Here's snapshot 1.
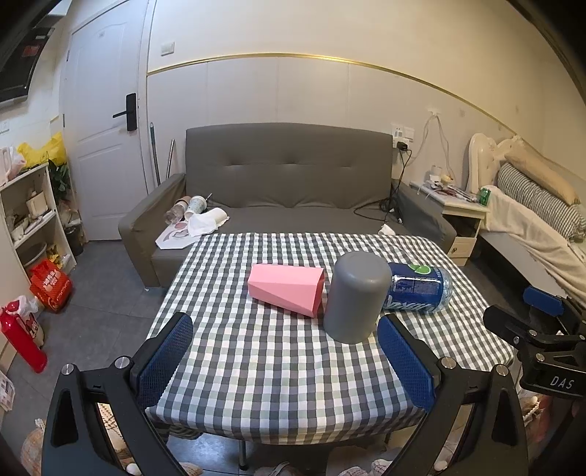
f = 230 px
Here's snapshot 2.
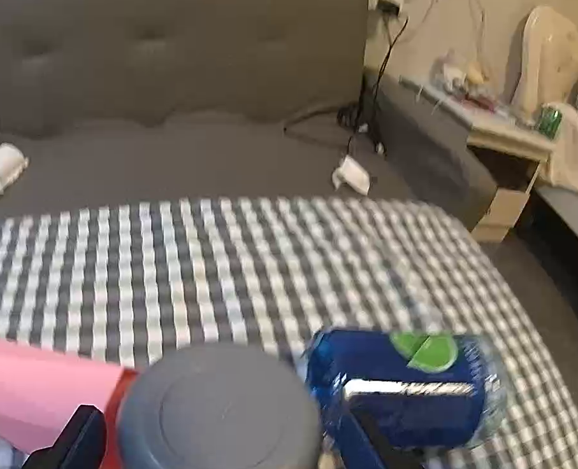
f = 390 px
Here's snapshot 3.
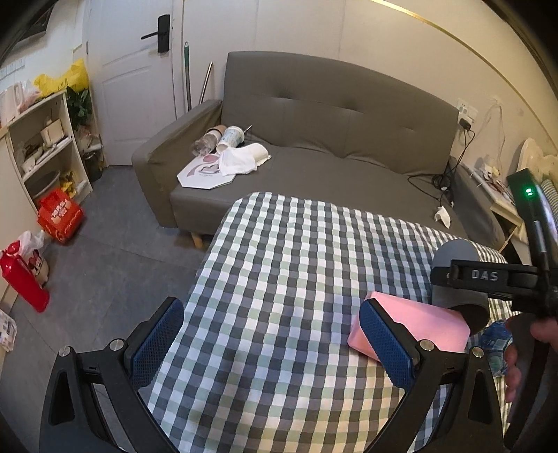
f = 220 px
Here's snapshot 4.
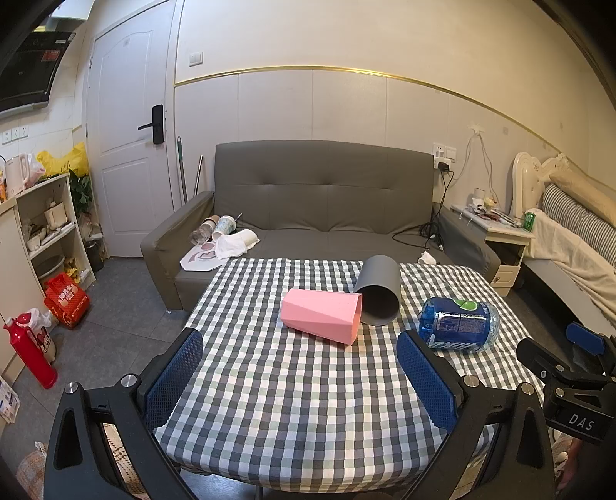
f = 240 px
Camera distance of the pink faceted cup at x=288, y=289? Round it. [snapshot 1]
28 cm
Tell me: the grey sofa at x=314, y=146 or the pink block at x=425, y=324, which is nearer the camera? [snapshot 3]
The pink block
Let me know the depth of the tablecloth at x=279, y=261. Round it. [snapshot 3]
22 cm
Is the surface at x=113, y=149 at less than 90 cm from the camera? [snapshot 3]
No
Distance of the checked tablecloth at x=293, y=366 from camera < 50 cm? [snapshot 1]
Yes
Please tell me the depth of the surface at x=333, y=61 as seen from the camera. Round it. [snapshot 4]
88 cm
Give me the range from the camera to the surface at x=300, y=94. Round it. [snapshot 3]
77 cm
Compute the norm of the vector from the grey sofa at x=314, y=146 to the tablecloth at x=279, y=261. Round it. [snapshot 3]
83 cm
